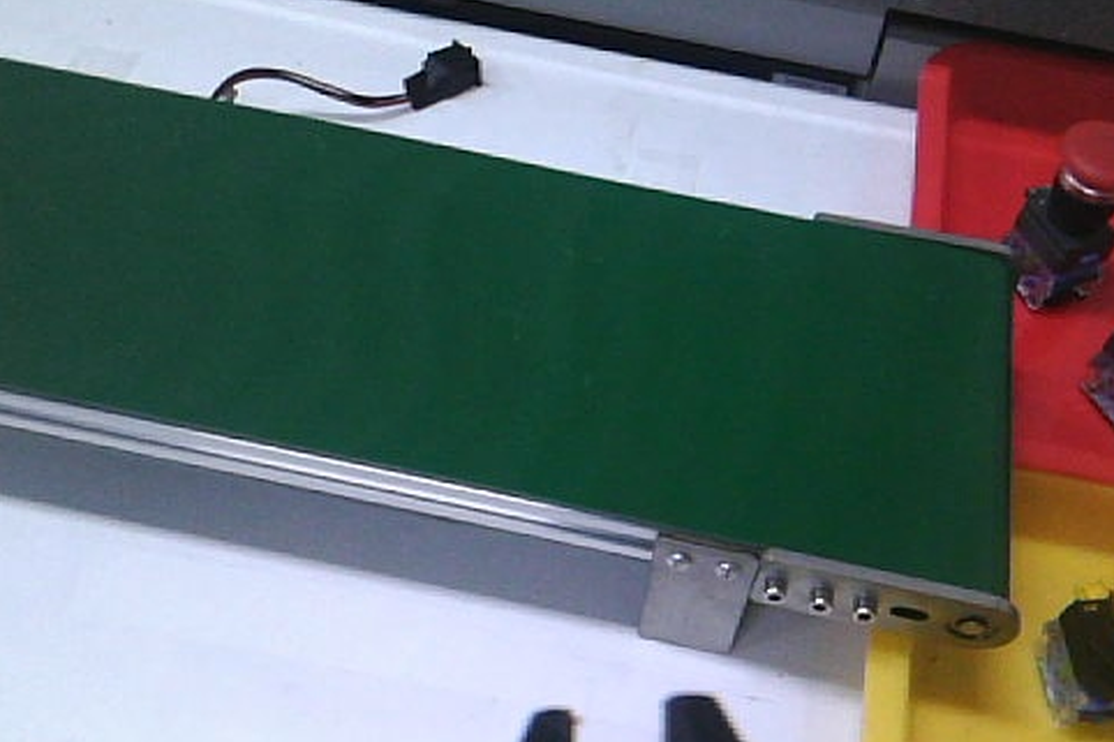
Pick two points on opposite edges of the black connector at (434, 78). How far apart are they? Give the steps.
Physical span ≈ 3.9 cm
Opposite edges: (405, 93), (475, 58)
Apparent span = sqrt((475 - 405)^2 + (93 - 58)^2) = 78 px
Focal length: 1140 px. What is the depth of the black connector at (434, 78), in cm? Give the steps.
Depth = focal length * physical span / apparent span = 1140 * 3.9 / 78 = 57.0 cm
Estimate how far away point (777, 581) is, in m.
0.354
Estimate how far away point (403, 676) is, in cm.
39.4
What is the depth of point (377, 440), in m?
0.363
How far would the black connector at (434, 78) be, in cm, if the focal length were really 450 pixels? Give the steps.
Depth = focal length * physical span / apparent span = 450 * 3.9 / 78 = 22.5 cm
